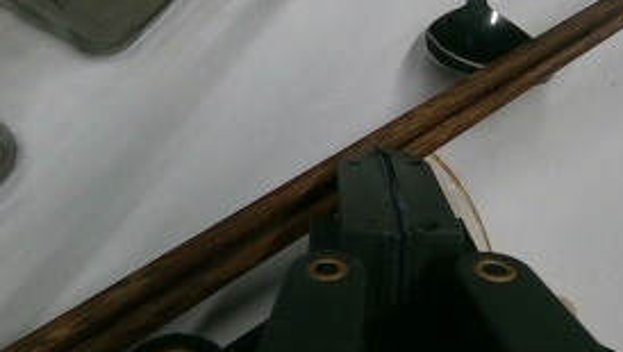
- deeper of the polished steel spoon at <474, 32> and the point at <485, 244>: The polished steel spoon at <474, 32>
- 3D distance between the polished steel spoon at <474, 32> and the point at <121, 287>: 11.8 cm
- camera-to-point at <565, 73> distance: 14.9 cm
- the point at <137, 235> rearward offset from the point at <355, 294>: 5.6 cm
